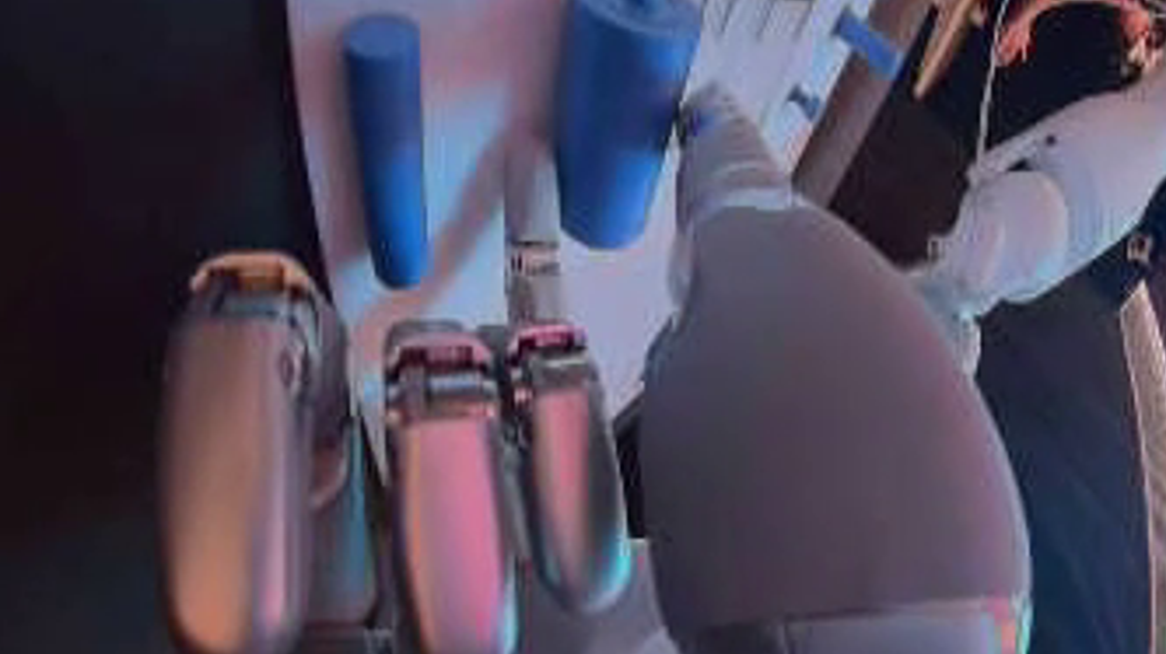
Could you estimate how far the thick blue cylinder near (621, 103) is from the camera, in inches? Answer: 4.4
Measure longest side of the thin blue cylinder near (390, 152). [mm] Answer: 48
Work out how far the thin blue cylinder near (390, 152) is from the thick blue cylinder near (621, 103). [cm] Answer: 5.5
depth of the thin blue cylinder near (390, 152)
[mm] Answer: 80
